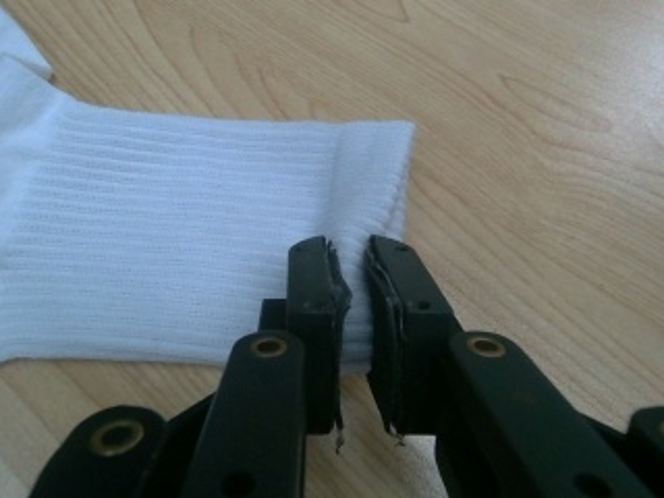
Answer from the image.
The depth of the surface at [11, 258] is 0.094 m.
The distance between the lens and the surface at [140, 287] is 0.094 m.
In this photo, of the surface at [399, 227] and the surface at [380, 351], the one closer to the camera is the surface at [380, 351].
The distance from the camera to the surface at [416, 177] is 0.132 m.
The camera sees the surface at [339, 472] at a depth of 0.102 m.
